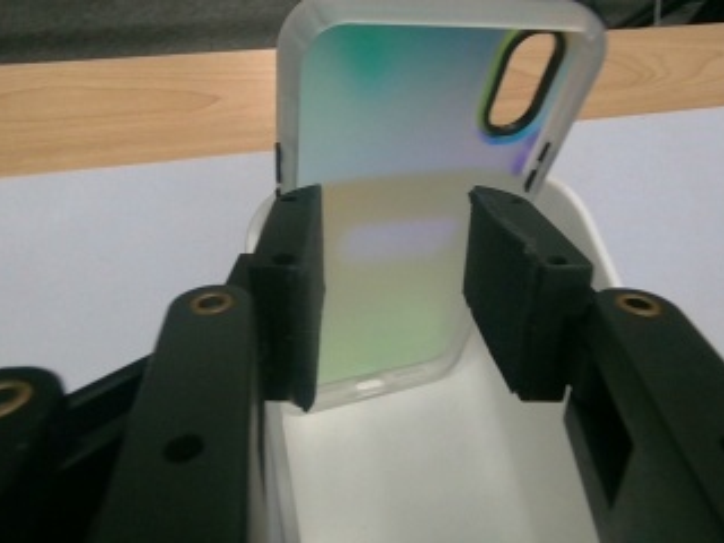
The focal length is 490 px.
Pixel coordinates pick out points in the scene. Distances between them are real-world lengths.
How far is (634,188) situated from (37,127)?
333 millimetres

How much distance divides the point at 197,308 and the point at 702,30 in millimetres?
472

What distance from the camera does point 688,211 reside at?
273 millimetres

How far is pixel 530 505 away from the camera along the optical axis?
19.0 cm

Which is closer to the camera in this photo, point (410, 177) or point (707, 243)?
point (410, 177)

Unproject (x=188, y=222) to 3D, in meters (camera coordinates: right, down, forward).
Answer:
(-0.081, -0.023, 0.230)

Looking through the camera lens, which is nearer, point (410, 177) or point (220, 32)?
point (410, 177)

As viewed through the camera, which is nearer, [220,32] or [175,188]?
[175,188]

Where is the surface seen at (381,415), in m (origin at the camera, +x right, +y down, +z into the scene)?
(0.008, 0.058, 0.200)

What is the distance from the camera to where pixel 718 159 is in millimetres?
295

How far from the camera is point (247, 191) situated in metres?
0.242

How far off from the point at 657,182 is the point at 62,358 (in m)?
0.314

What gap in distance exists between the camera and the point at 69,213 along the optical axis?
0.224 meters

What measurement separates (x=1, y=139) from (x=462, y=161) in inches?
10.07

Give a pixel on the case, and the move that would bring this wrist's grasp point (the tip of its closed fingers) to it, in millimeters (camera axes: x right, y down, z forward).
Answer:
(428, 170), offset (13, -23, 28)

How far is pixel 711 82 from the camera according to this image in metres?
0.362

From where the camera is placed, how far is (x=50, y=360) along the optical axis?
194 mm

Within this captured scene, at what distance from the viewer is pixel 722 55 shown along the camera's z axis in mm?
377
